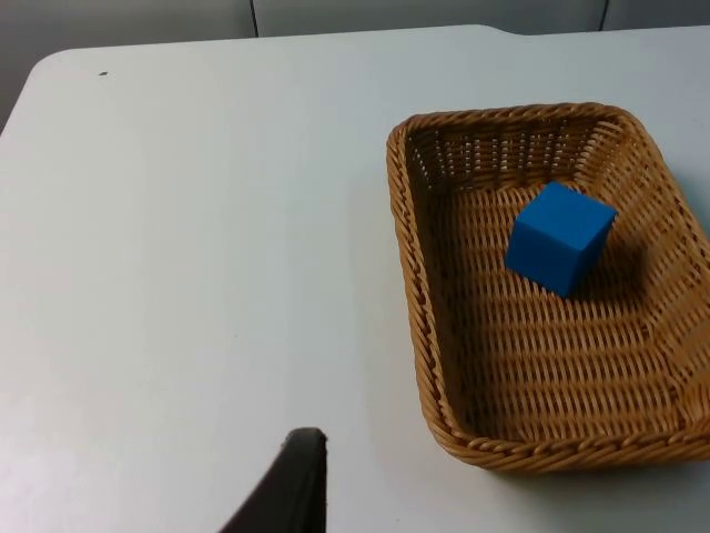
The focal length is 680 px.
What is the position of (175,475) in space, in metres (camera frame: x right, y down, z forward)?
(-0.114, 0.123, 0.427)

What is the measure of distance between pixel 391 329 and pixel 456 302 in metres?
0.052

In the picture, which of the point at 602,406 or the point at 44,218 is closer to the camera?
the point at 602,406

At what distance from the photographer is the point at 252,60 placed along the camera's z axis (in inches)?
28.83

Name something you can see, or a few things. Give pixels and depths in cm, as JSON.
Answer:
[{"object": "blue cube", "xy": [560, 238], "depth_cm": 45.8}, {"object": "basket", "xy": [417, 278], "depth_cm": 43.9}]

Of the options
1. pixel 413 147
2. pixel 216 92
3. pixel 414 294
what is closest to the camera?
pixel 414 294

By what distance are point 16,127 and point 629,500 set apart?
24.62 inches

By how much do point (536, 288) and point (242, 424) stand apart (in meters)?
0.232

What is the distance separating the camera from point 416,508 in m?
0.407

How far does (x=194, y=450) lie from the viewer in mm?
437

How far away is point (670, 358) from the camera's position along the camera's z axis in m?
0.452

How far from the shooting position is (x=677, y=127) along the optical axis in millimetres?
630

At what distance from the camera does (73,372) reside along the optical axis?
480 millimetres

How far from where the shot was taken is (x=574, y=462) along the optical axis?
1.191ft

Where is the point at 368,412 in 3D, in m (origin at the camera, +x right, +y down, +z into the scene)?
(0.006, 0.088, 0.450)

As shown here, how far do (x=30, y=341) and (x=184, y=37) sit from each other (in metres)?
0.459

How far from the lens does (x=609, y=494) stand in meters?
0.408

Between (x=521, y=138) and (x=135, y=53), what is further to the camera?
(x=135, y=53)
